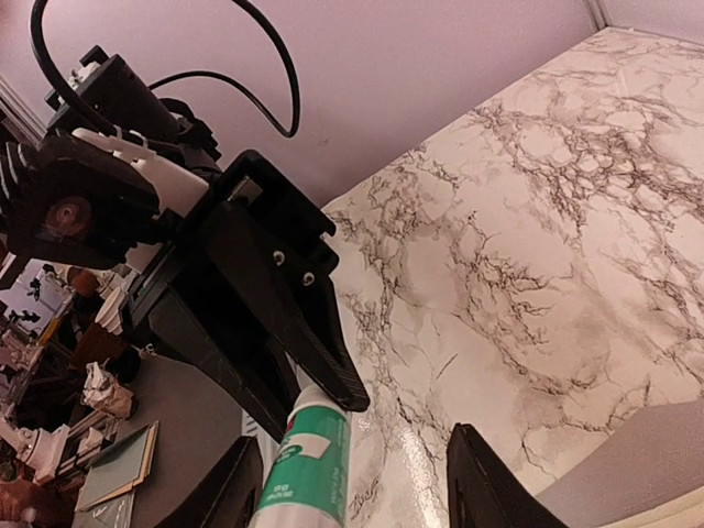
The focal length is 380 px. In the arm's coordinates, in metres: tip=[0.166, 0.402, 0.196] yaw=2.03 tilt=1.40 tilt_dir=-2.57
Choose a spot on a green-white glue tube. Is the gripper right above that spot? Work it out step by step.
Green-white glue tube: pixel (304, 495)
Going straight down, the gripper lands at: (346, 453)
Offset right in the picture ≈ 0.006 m, after correcting for the viewing angle (in raw pixels, the point is left of the landing spot)
Offset up in the picture ≈ -0.020 m
Picture right, in the arm's axes = (cos(yaw), sin(yaw)) = (cos(2.03), sin(2.03)) = (-0.443, 0.896)
Picture up, in the arm's axes = (-sin(yaw), cos(yaw)) = (-0.896, -0.443)
Move = offset right × picture right + offset up × picture up = 0.006 × (-0.443, 0.896) + (-0.020) × (-0.896, -0.443) = (0.015, 0.014) m
New position = tip + move = (0.166, 0.402) + (0.015, 0.014) = (0.181, 0.416) m
Distance to move = √(0.015² + 0.014²) = 0.021 m
Lined up (within 0.02 m)? 0.021 ≥ 0.02, so no
